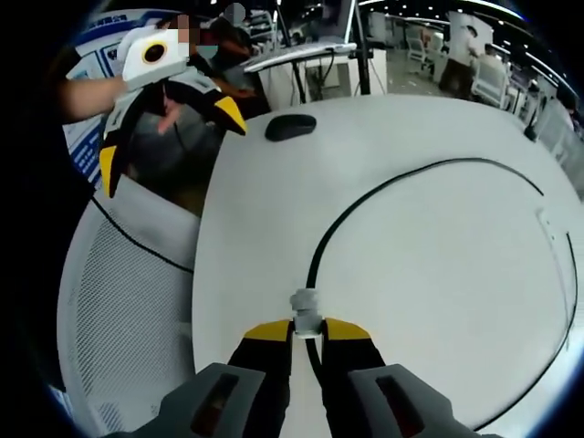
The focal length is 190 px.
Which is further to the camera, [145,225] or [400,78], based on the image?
[400,78]

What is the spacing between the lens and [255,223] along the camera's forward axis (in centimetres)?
24.5

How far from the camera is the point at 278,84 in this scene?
1341 mm

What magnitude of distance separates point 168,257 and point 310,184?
22.5cm

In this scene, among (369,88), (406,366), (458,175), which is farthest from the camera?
(369,88)

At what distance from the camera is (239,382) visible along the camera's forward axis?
4.4 centimetres

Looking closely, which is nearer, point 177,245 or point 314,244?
point 314,244

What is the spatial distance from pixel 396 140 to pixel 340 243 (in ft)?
0.744

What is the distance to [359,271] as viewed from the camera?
0.617 ft

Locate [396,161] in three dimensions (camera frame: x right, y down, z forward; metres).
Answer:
(0.148, -0.102, 0.260)

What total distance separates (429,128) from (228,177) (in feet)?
1.343

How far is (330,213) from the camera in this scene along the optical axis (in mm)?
232

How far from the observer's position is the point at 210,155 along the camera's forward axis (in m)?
0.661

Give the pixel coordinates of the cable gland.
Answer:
(305, 305)

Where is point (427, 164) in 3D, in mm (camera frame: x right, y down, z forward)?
(200, -98, 246)

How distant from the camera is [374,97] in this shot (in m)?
0.398

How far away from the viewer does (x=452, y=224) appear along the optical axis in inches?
7.41

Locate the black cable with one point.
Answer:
(362, 201)

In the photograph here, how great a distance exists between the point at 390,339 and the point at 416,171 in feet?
0.751
